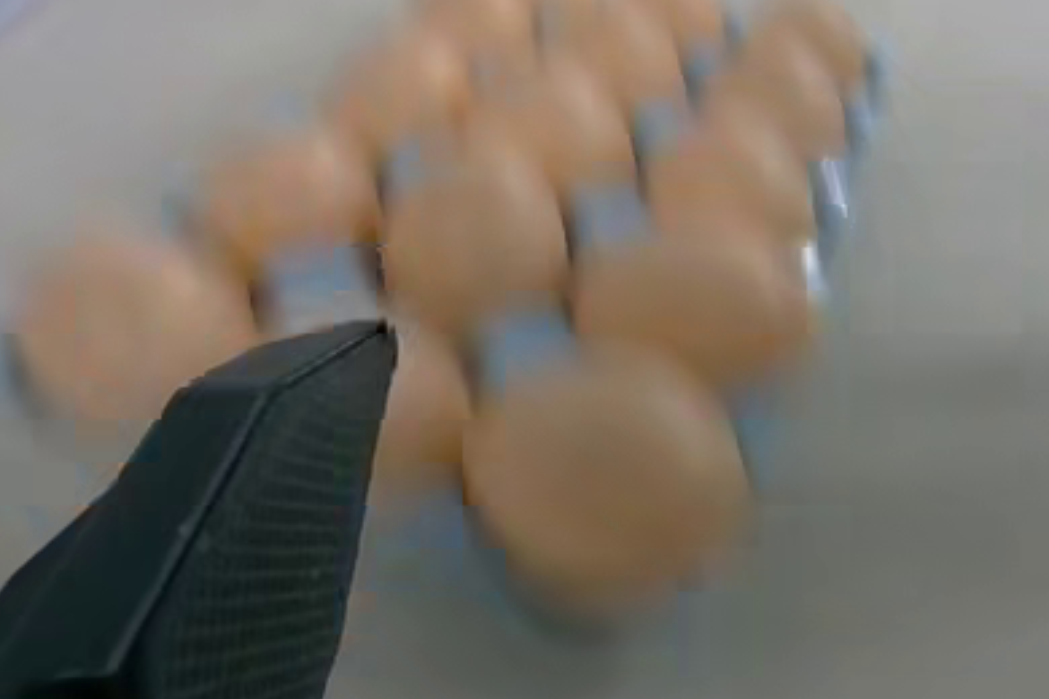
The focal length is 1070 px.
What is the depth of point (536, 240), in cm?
21.0
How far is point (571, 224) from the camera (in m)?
0.228
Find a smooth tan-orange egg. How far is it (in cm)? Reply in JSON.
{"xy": [633, 439], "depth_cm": 17.2}
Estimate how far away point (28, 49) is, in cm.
34.1
